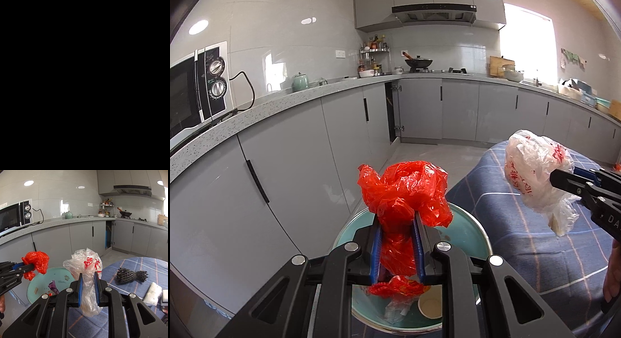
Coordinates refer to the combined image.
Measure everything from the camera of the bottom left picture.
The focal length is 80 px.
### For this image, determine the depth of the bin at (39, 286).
312 mm, roughly.

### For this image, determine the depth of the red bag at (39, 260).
181 mm, roughly.

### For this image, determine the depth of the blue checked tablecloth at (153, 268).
264 mm, roughly.

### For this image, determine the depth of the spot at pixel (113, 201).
1822 mm, roughly.

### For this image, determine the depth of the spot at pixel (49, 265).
736 mm, roughly.

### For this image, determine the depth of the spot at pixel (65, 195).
1142 mm, roughly.

